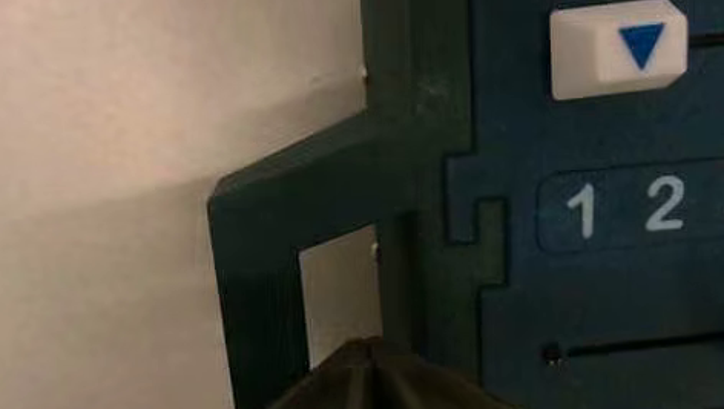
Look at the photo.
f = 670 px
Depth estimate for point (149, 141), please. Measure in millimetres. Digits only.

161

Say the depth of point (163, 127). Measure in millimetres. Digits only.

161

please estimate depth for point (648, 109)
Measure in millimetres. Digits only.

114

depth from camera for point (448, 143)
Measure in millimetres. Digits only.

114

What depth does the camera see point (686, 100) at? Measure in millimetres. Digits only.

114

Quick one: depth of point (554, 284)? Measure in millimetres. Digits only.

120

